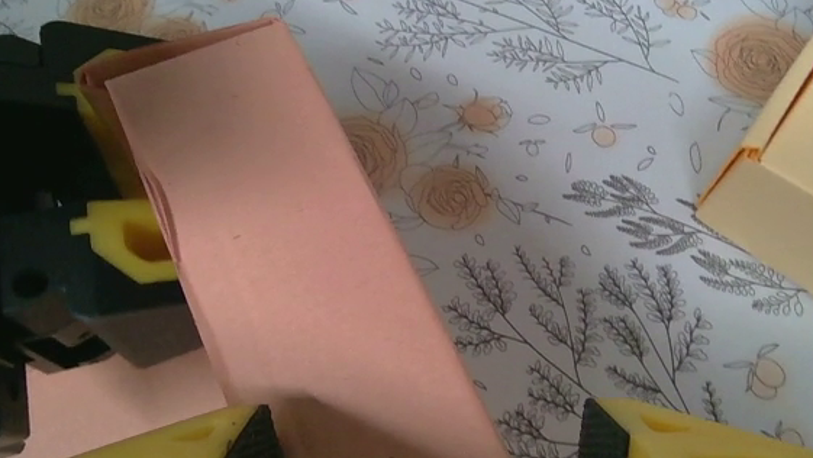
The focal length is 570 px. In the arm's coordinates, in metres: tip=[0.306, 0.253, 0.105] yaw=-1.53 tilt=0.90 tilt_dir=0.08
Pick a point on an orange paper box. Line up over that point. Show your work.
Orange paper box: pixel (322, 328)
Going straight down, the gripper lands at: (428, 426)
Gap right in the picture ≈ -0.018 m
Gap up in the picture ≈ 0.017 m
Picture right, in the arm's axes = (cos(yaw), sin(yaw)) = (cos(-1.53), sin(-1.53)) = (0.041, -0.999)
Picture up, in the arm's axes = (-sin(yaw), cos(yaw)) = (0.999, 0.041)
Move = gap right * picture right + gap up * picture up = -0.018 * (0.041, -0.999) + 0.017 * (0.999, 0.041) = (0.016, 0.019) m
Target = tip + move = (0.306, 0.253) + (0.016, 0.019) = (0.322, 0.272) m
Length of the move = sqrt(0.016^2 + 0.019^2) = 0.025 m
Lined up before the move (within 0.02 m)? 0.025 >= 0.02, so no
